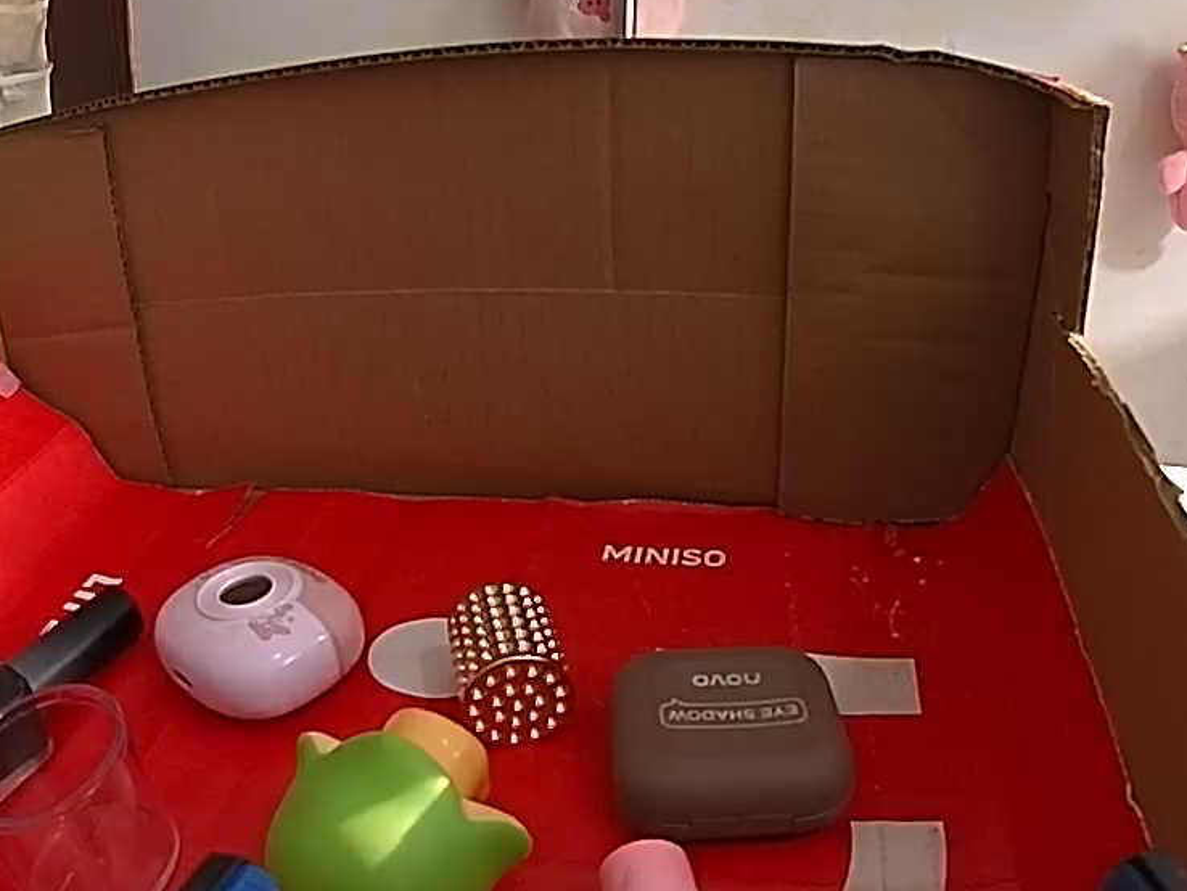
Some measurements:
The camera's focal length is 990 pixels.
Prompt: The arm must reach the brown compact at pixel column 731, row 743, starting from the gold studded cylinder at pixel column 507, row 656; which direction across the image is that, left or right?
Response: right

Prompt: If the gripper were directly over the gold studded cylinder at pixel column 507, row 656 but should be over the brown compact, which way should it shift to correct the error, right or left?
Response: right

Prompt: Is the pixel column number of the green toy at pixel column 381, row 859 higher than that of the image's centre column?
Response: no

